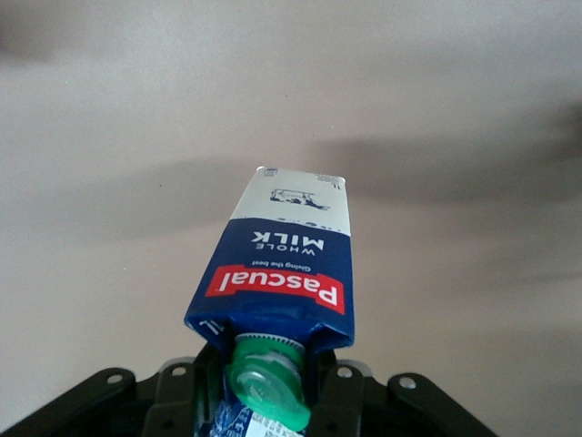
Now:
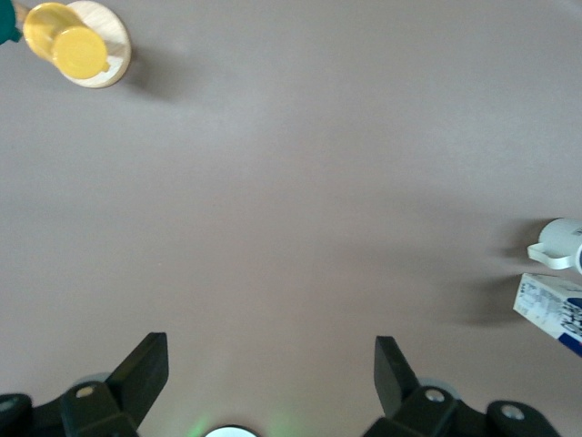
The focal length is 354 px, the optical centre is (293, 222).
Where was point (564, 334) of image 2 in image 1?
out of view
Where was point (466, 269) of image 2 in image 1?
[503, 189]
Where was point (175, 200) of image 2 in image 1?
[110, 192]
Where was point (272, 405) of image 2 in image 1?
hidden
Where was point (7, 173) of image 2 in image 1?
out of view
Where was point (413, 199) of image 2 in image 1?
[418, 113]
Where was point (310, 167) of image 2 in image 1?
[266, 105]
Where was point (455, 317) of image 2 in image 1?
[495, 248]
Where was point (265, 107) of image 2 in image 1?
[177, 33]
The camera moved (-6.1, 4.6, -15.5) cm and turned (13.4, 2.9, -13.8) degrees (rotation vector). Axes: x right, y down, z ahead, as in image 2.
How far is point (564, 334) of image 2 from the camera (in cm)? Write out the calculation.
Match in image 1: out of view, so can't triangulate
Depth: about 51.8 cm
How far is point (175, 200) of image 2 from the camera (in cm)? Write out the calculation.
Match in image 1: (110, 192)
Lens distortion: small
Without the rotation = (110, 192) rotated by (-13.4, -2.9, 13.8) degrees = (91, 229)
Parallax in x = 91 - 175 = -84 px
Pixels from centre = 91 - 293 = -202 px
Depth = (focal length * move right - pixels from centre * move ahead) / parallax = (354 * (-6.1) - (-202) * (-15.5)) / (-84) = (-2159.4 - 3131) / (-84) = -5290.4 / (-84) = 63.0 cm
